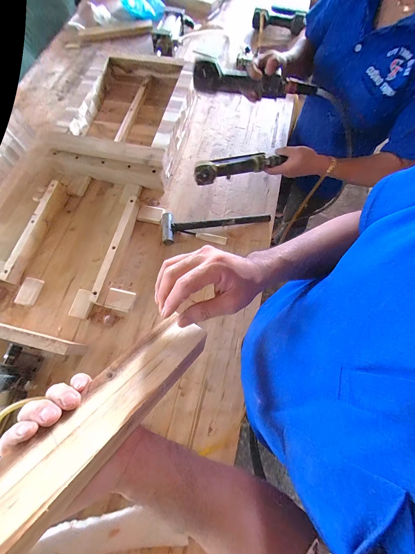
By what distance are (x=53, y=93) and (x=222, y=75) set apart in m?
0.771

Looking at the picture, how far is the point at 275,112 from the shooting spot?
2.691ft

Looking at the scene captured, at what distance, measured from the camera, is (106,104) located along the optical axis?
84.1 cm

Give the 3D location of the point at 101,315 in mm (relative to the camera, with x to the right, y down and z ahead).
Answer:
(-266, 96, 593)

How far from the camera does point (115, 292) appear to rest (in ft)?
1.971

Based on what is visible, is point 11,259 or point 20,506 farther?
point 11,259

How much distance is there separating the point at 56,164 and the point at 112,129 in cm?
21.9

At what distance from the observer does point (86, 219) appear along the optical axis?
2.328ft

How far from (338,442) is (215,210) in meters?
0.603

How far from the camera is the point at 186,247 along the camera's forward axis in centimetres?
65.6

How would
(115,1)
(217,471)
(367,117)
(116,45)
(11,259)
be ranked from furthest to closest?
(115,1) > (116,45) > (367,117) > (11,259) > (217,471)

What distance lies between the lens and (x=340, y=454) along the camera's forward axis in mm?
175

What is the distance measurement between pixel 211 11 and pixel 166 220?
1.540 meters

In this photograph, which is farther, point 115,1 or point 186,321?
point 115,1

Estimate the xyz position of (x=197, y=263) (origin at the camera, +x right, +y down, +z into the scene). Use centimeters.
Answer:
(-1.2, -1.6, 27.1)

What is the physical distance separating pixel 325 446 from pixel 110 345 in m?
0.498

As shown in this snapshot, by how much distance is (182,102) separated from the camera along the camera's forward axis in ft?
2.459

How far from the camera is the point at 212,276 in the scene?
25.5 cm

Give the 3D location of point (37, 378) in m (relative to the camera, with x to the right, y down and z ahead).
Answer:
(-0.393, 0.233, 0.545)

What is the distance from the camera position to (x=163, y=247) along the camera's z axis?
0.658 meters

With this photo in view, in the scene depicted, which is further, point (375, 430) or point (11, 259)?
point (11, 259)

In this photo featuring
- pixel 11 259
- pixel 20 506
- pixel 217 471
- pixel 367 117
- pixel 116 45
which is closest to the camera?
pixel 20 506

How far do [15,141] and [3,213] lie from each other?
0.258 m
